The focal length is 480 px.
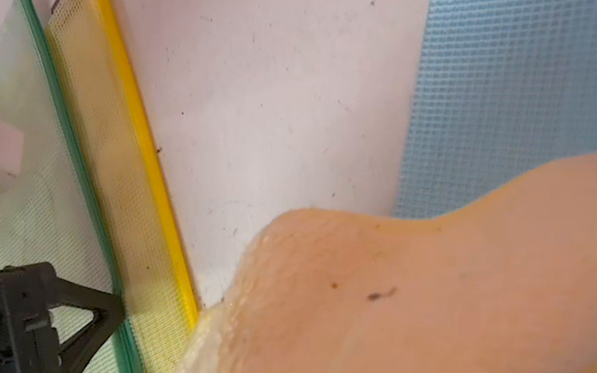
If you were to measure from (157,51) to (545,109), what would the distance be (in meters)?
0.222

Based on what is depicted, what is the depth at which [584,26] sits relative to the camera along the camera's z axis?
0.623 ft

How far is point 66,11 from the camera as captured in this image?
364 mm

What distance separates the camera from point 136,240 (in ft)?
0.971

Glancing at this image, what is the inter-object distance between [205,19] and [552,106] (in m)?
0.191

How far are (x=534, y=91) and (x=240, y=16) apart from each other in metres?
0.157

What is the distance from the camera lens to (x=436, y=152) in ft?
0.691

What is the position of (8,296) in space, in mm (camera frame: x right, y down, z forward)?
(-130, 46, 205)

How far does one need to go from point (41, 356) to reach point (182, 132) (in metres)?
0.138

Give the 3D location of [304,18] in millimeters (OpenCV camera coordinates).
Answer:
(2, -76, 256)

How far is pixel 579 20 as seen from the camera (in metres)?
0.192

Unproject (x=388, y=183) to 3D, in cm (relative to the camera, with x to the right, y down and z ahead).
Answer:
(4.0, 0.0, 21.9)

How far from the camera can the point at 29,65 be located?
0.382 meters

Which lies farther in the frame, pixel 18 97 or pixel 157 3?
pixel 18 97

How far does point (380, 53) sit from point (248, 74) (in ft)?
0.246

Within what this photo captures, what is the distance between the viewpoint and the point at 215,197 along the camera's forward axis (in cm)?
26.9

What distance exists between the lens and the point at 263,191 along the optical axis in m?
0.253

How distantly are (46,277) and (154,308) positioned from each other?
0.207 feet

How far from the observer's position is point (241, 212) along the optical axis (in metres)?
0.258
